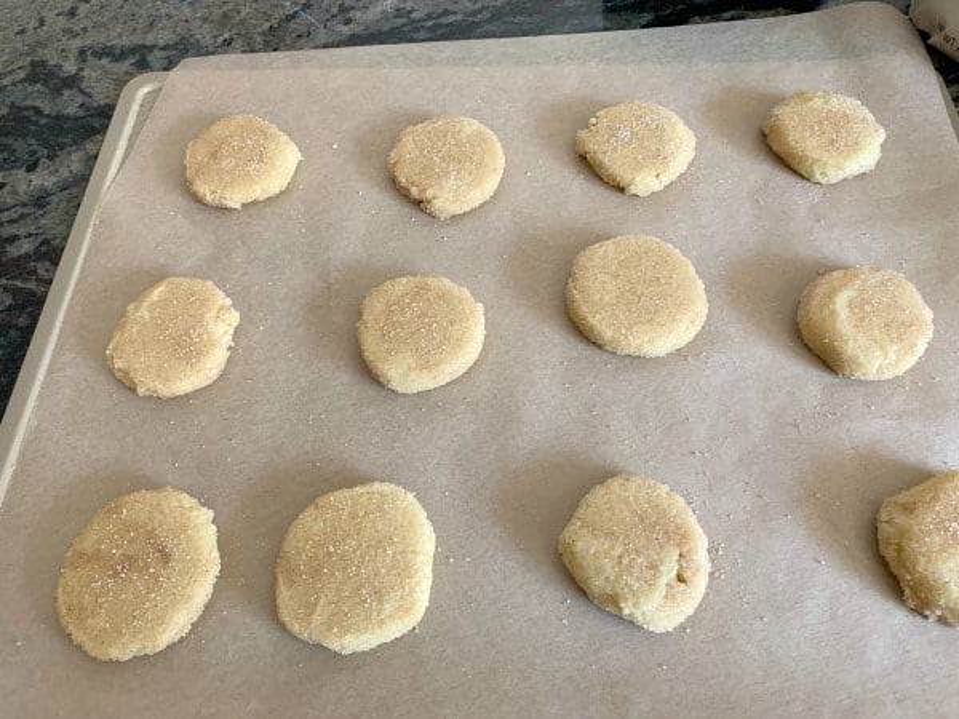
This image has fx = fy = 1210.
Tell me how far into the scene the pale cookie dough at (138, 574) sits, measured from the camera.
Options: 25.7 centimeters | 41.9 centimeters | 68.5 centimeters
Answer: 41.9 centimeters
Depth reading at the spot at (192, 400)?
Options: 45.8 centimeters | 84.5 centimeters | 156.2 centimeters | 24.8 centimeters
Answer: 45.8 centimeters
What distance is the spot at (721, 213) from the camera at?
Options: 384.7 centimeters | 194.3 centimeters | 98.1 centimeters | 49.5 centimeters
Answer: 49.5 centimeters
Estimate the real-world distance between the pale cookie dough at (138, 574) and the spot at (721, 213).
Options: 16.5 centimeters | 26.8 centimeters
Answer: 26.8 centimeters
